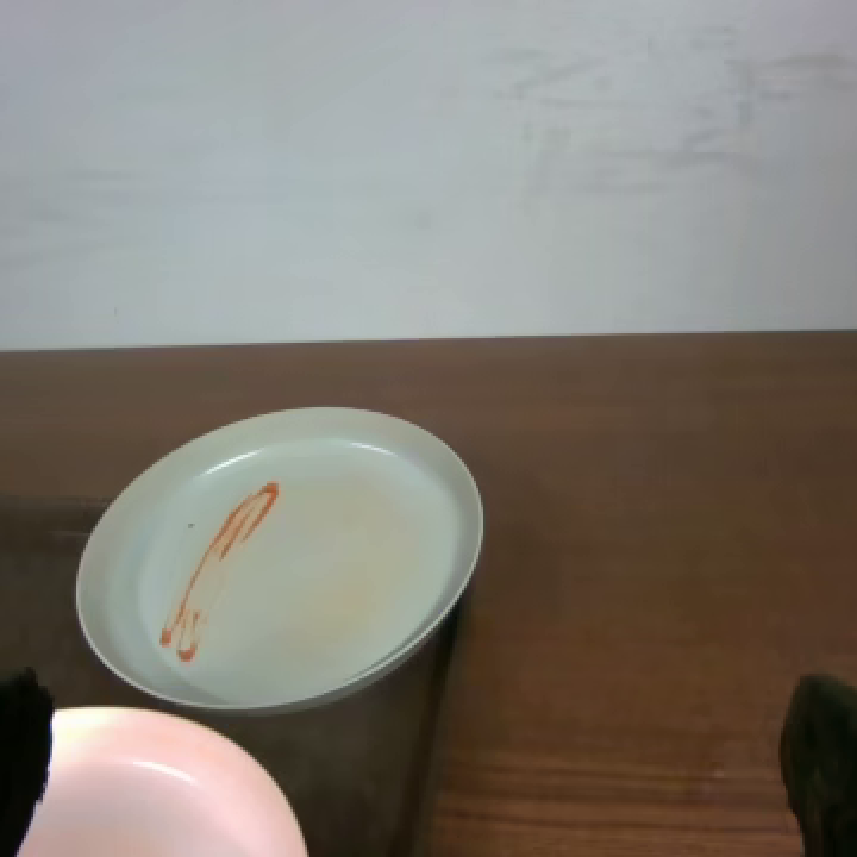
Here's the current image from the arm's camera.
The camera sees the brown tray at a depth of 289 mm.
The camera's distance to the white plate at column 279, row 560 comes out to 384 mm.
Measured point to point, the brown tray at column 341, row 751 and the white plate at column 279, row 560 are 116 mm apart.
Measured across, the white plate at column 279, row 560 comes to 190 mm.
